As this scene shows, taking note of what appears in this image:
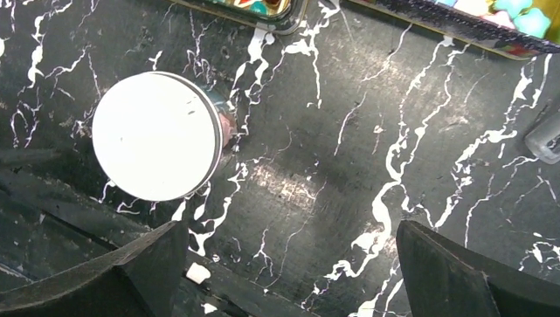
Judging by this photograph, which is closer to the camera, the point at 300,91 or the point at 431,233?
the point at 431,233

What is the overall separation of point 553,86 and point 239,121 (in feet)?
0.779

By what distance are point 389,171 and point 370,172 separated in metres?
0.014

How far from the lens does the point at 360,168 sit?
0.977 feet

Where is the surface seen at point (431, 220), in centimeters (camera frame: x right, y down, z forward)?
(12.1, 5.0, 29.5)

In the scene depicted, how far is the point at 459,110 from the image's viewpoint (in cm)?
28.2

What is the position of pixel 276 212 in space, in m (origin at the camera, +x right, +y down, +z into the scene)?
(-0.003, 0.045, 0.312)

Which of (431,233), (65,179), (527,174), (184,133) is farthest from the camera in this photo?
(65,179)

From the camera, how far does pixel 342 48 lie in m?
0.288

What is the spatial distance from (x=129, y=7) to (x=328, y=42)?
157mm

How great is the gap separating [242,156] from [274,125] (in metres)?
0.037

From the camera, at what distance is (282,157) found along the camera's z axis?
305mm

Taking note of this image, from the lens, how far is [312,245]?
1.021 feet

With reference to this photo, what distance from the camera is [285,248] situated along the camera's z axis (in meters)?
0.315

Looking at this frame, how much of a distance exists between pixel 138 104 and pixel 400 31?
0.192 meters

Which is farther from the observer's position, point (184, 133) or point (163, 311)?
point (184, 133)

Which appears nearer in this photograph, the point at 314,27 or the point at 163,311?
the point at 163,311

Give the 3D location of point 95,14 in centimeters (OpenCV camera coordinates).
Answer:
(-14.6, -11.4, 31.1)

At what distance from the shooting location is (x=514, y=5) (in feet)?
0.833

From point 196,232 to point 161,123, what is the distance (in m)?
0.116

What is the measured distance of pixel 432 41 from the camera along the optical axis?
0.279 metres

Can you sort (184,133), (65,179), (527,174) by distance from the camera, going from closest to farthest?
(184,133)
(527,174)
(65,179)

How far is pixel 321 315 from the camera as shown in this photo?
0.318 meters
